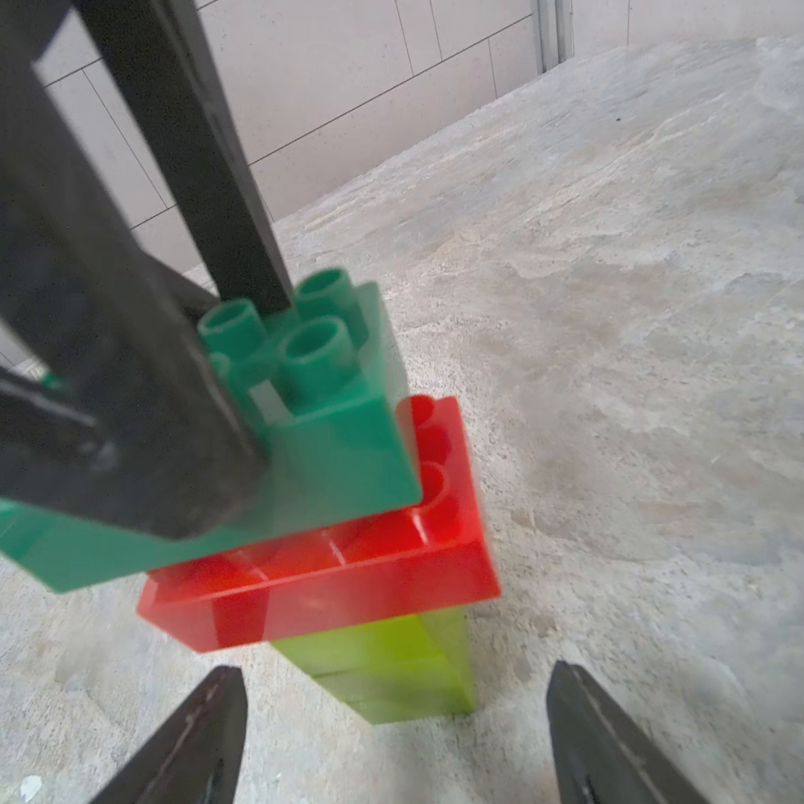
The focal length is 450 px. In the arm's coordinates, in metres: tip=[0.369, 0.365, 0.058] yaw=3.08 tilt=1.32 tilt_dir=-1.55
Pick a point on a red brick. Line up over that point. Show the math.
Red brick: pixel (362, 585)
Spot straight below the gripper: (396, 682)
Offset right in the image ≈ 0.005 m (as if seen from straight overhead; perspective puts the point's pixel left of the landing spot)
Offset up in the image ≈ 0.001 m
Image right, in the arm's axes = (cos(yaw), sin(yaw)) = (cos(3.08), sin(3.08)) = (-0.998, 0.062)
Image up, in the arm's axes = (-sin(yaw), cos(yaw)) = (-0.062, -0.998)
Move = offset right × image right + offset up × image up = 0.005 × (-0.998, 0.062) + 0.001 × (-0.062, -0.998) = (-0.005, -0.001) m
Goal = tip + move = (0.369, 0.365) + (-0.005, -0.001) = (0.364, 0.364) m
Length of the move = √((-0.005)² + (-0.001)²) = 0.005 m
Already lined up (within 0.02 m)? 0.005 < 0.02, so yes
